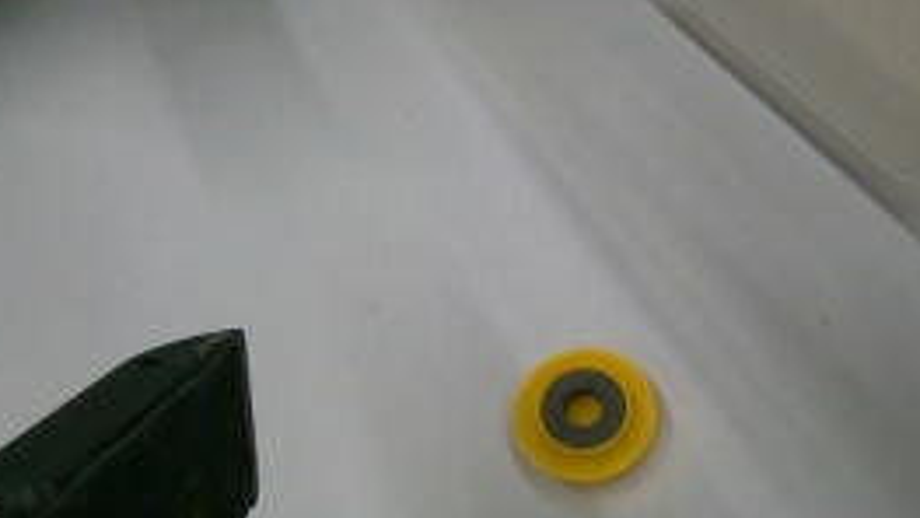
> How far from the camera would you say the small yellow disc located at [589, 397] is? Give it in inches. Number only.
6.4
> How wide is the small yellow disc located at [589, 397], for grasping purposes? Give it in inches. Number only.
1.1
